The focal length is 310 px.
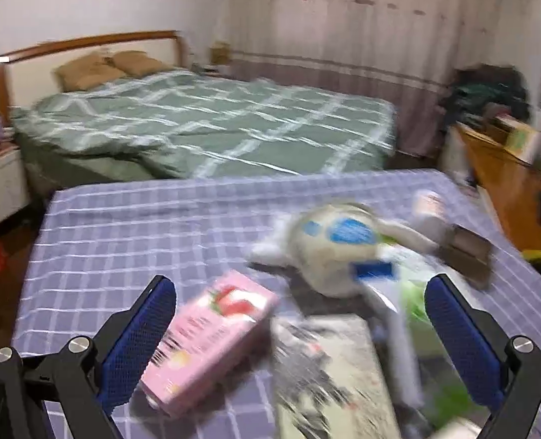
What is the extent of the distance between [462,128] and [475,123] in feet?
0.377

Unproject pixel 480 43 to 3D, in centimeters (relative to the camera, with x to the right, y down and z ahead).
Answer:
(196.8, -164.7, 204.5)

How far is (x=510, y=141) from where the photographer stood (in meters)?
1.381

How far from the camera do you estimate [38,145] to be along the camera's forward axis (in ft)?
3.947

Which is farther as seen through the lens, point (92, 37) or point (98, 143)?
point (92, 37)

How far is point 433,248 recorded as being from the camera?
1.060 feet

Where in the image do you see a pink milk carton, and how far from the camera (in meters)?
(209, 340), 0.202 meters

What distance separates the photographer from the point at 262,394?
0.669 ft

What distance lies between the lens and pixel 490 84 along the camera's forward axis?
70.53 inches

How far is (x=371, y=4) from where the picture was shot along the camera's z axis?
229.1 centimetres

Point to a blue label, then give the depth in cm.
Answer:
(340, 236), 25.4 cm

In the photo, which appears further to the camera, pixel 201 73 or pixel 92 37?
pixel 201 73

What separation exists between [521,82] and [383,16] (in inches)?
56.40

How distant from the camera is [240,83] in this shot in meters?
2.195

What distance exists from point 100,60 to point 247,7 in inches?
69.93

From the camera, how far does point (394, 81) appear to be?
8.381 ft

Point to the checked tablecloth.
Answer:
(124, 245)

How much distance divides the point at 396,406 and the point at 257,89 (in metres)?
2.118

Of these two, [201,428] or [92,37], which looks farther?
[92,37]

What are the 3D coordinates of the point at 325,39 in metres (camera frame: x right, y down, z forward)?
(0.521, -1.777, 2.644)

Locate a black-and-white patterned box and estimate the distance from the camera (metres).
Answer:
[334, 386], 0.182 metres
